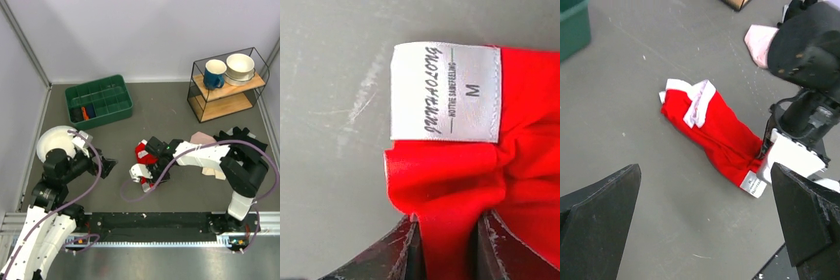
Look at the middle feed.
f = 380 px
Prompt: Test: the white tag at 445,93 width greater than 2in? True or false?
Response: false

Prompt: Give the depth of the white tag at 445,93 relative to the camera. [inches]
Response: around 5.0in

